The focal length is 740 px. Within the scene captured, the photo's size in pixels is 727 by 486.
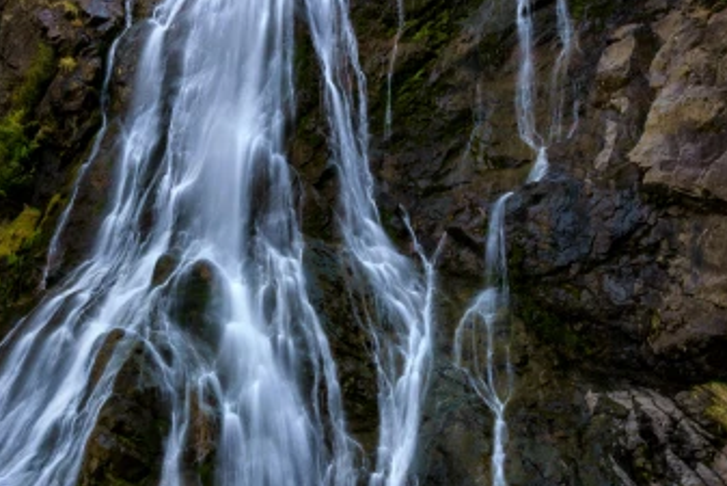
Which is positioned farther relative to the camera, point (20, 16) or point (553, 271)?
point (20, 16)

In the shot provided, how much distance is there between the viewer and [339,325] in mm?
11165

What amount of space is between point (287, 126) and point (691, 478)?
8.02 m

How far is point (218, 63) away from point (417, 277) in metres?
5.93

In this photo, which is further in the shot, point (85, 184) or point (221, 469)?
point (85, 184)

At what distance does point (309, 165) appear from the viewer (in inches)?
516

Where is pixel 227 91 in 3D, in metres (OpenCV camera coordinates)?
(-2.65, -2.89, 13.98)

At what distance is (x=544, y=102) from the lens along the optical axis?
496 inches

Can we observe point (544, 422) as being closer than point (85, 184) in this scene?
Yes

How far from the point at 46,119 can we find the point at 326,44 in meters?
5.93

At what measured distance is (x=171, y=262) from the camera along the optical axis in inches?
465

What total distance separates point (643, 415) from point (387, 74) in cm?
696

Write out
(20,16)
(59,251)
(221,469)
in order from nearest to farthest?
(221,469)
(59,251)
(20,16)

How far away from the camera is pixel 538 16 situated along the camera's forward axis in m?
13.3

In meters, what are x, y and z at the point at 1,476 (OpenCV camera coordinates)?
(-4.86, 3.16, 9.16)

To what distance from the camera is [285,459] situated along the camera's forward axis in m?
9.83

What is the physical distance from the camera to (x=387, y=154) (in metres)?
13.1

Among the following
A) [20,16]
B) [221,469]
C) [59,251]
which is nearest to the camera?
[221,469]

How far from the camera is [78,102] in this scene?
47.4 ft

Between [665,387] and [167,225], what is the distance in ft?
25.2

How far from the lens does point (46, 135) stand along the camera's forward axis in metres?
14.3

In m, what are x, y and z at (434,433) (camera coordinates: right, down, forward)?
(0.80, 2.45, 10.07)

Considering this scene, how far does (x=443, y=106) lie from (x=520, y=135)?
142 centimetres
